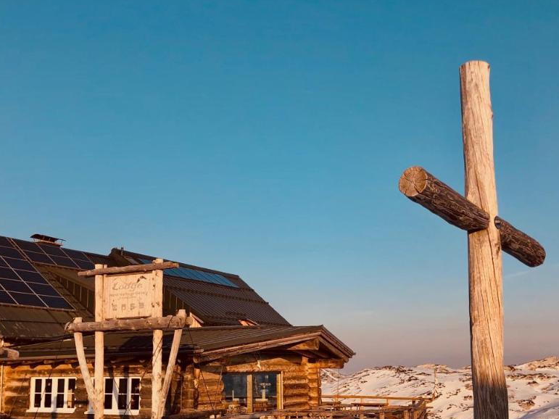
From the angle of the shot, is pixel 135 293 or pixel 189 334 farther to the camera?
pixel 189 334

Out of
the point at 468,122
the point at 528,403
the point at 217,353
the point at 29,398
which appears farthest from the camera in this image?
the point at 528,403

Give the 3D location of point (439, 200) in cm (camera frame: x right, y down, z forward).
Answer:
(136, -7, 555)

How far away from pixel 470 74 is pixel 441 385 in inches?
1746

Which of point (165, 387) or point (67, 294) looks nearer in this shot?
point (165, 387)

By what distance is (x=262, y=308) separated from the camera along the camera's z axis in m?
32.1

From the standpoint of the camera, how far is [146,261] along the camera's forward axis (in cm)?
3333

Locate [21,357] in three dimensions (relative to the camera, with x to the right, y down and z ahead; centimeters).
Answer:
(-849, 485, 2079)

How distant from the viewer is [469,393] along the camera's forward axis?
44916 millimetres

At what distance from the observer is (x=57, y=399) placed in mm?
21364

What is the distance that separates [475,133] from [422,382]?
48.7 meters

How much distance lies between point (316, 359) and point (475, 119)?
60.5 ft

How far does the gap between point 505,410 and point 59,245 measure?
28887 mm

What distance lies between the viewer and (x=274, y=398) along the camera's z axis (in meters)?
22.3

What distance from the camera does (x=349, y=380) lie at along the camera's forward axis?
6014 centimetres

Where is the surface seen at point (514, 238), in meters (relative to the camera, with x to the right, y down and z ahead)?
(2.39, 0.31, 6.62)

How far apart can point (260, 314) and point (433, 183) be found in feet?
85.9

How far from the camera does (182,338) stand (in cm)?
1990

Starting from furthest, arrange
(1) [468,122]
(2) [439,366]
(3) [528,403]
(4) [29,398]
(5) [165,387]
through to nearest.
(2) [439,366] > (3) [528,403] > (4) [29,398] > (5) [165,387] > (1) [468,122]

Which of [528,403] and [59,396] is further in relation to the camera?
[528,403]

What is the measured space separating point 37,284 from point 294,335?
1198 cm

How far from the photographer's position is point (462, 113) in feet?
21.9

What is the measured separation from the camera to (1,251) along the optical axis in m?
27.4
